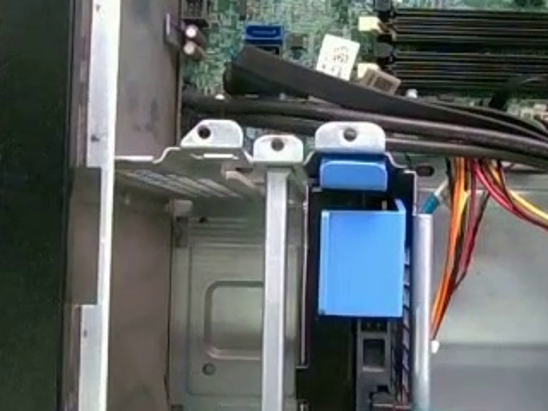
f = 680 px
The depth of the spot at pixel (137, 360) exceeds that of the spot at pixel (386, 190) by 10 centimetres.
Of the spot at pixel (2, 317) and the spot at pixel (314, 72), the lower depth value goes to the spot at pixel (2, 317).
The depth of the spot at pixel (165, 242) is 31 centimetres.
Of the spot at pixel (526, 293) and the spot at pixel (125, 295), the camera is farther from the spot at pixel (526, 293).
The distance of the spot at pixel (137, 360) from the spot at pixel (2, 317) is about 12 centimetres.
